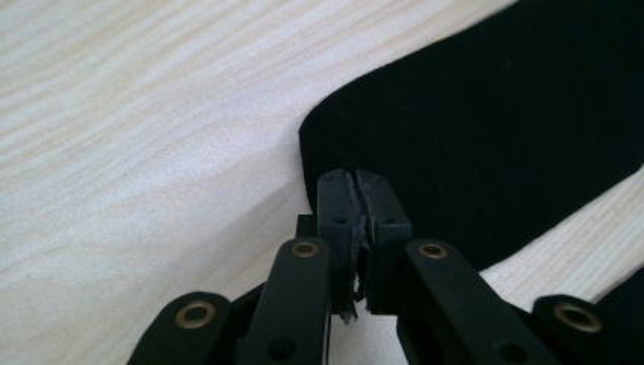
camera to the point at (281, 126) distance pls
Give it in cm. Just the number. 12.2
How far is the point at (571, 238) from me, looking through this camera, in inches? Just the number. 5.0
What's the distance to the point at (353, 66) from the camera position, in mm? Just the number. 132
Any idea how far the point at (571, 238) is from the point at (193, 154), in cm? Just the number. 14.5
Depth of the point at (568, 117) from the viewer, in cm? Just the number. 13.0
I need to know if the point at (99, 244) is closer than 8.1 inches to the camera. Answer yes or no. yes
